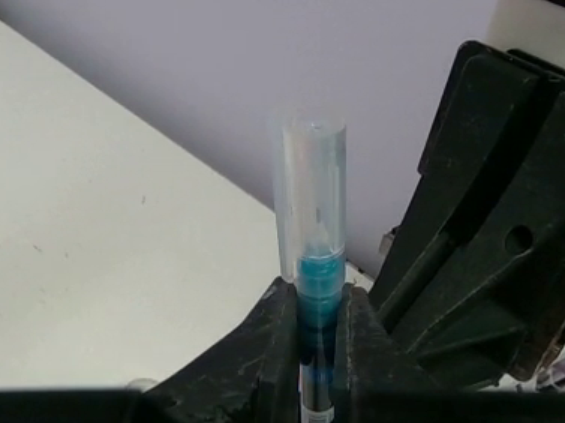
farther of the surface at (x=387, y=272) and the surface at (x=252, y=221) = the surface at (x=252, y=221)
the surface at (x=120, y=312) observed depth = 0.63 meters
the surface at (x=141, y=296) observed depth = 0.65 meters
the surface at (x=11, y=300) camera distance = 0.59 meters
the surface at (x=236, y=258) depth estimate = 0.75 meters
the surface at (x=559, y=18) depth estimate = 0.17 meters
